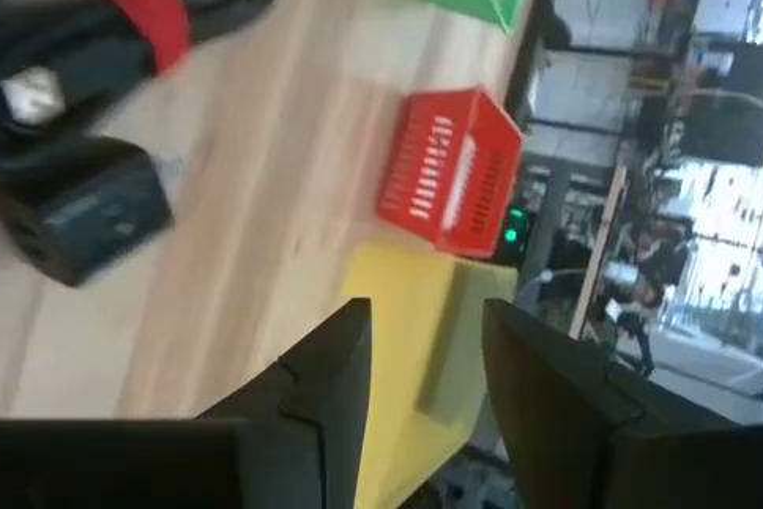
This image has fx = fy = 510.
Input: Compute the real length of the small black adapter block. In mm, please. No need to be exact.
Output: Measured end to end, the small black adapter block is approximately 46 millimetres.
Input: How far should the jaws open to grab the small black adapter block in mm? No need to be exact.
Output: The small black adapter block is roughly 33 millimetres across.
Input: What is the depth value of the small black adapter block in mm? No need to be exact.
Output: From where the picture was taken, the small black adapter block is about 145 millimetres away.
